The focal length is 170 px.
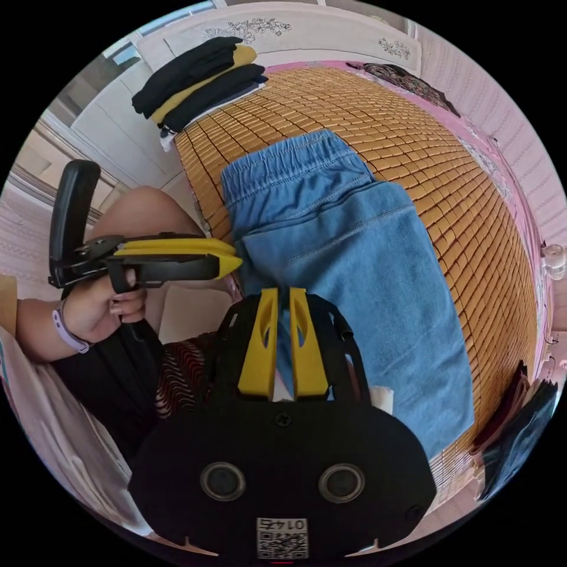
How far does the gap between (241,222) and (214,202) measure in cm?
10.4

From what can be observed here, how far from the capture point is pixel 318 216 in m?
0.19

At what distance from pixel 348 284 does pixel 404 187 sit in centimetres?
22.3

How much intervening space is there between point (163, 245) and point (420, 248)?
11.54 inches

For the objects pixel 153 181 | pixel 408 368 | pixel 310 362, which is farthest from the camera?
pixel 153 181

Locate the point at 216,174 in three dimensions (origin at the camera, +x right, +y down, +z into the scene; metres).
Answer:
(-0.121, -0.211, 0.250)

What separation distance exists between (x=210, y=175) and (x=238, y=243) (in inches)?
7.32

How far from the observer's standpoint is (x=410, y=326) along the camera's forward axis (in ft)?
0.55

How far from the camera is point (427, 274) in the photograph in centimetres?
16.8

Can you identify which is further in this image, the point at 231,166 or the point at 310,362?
the point at 231,166

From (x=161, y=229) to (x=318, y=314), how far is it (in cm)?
28.5

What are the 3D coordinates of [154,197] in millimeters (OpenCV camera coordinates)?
(-228, -163, 217)

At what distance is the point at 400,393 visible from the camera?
157mm

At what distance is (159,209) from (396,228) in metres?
0.37

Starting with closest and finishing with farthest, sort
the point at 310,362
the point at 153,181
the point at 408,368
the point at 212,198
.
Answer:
the point at 310,362
the point at 408,368
the point at 212,198
the point at 153,181

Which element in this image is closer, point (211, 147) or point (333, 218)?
point (333, 218)

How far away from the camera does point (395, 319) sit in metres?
0.17

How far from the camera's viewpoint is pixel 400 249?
174 millimetres

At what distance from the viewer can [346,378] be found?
6.1 cm

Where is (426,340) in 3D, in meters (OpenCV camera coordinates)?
(0.190, 0.068, 0.162)

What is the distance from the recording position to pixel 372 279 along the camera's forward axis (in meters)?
0.17

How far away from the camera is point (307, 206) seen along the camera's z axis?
0.635ft

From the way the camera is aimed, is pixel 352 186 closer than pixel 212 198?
Yes
